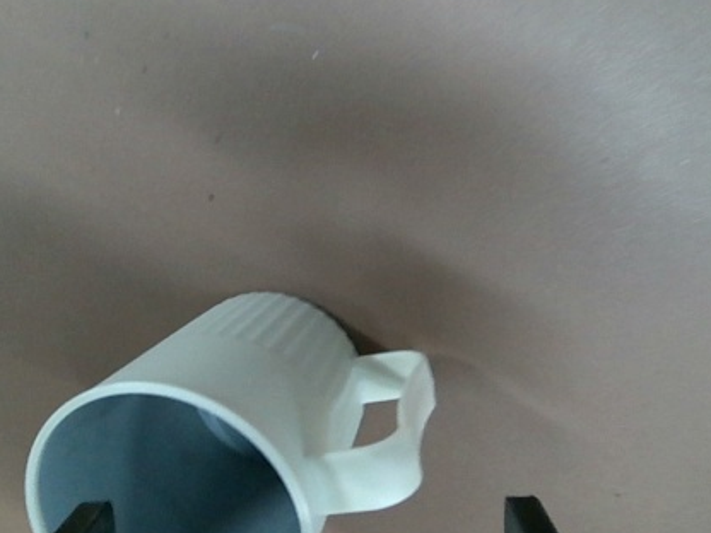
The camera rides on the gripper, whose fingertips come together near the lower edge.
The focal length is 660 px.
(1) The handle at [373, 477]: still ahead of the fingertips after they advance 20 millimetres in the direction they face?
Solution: nope
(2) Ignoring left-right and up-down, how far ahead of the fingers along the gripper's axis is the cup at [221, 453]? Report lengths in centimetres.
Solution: 9.5 centimetres
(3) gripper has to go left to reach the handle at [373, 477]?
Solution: nope
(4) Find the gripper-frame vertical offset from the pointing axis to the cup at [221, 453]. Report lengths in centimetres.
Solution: down: 2.5 centimetres
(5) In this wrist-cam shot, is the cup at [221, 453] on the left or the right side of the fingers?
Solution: left
